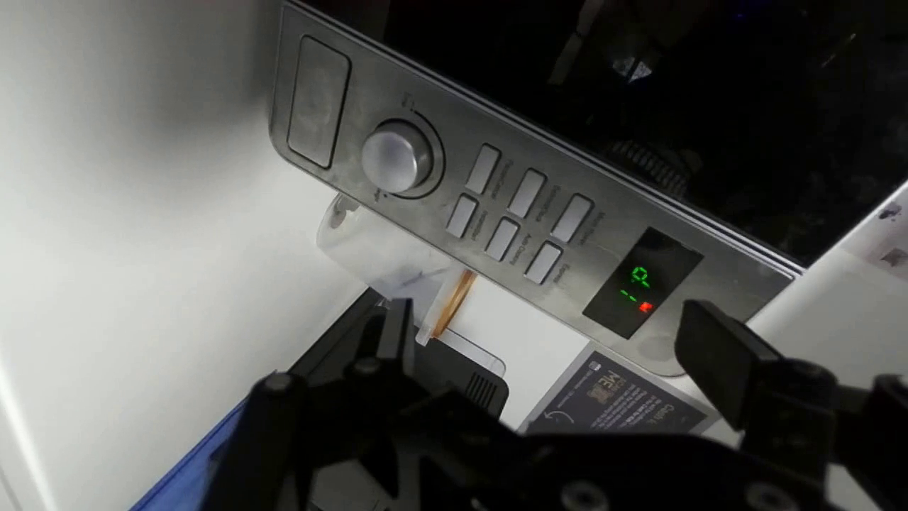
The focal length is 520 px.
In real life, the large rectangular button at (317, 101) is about 0.058 m long.
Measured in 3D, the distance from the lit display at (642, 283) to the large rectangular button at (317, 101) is 0.168 m.
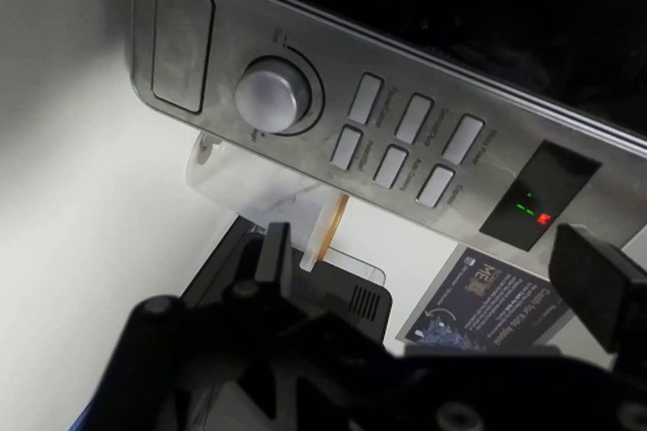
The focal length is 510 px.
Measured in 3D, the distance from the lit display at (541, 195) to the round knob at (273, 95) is 0.118 m.
